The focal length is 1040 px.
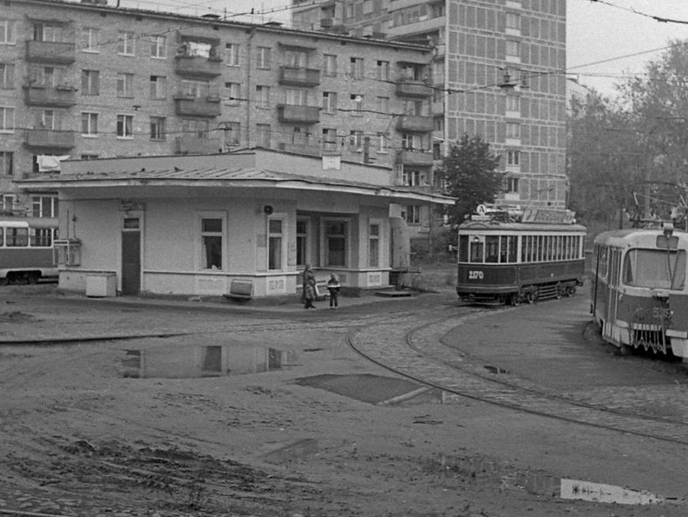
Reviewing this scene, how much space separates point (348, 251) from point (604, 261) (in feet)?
50.2

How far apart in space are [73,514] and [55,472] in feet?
5.67

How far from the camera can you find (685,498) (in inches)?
361

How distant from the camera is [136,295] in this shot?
36.4 m

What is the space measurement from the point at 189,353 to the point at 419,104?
5683cm

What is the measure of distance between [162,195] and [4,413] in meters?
22.9

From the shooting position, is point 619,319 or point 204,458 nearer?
point 204,458

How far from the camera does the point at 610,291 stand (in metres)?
22.7

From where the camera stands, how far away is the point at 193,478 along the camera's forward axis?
9.37 metres

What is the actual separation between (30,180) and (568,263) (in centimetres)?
2213

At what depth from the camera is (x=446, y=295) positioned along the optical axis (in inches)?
1629

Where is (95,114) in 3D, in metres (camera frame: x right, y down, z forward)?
(-14.35, -8.30, 59.92)

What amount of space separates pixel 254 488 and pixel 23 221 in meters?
39.6

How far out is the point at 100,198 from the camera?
3667 cm

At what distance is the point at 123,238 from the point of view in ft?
120

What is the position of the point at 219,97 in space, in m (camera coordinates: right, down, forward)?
(-7.55, -9.71, 62.83)

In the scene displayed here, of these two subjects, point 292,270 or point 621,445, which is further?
point 292,270

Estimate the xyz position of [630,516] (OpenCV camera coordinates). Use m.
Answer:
(2.31, 2.08, 8.40)

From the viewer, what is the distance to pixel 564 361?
67.0 feet

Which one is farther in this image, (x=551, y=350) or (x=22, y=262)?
(x=22, y=262)

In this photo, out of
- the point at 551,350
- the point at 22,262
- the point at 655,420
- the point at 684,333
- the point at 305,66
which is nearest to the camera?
the point at 655,420

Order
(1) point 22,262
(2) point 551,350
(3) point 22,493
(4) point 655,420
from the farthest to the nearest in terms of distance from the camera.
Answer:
1. (1) point 22,262
2. (2) point 551,350
3. (4) point 655,420
4. (3) point 22,493

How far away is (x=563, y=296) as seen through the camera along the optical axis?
4417 cm
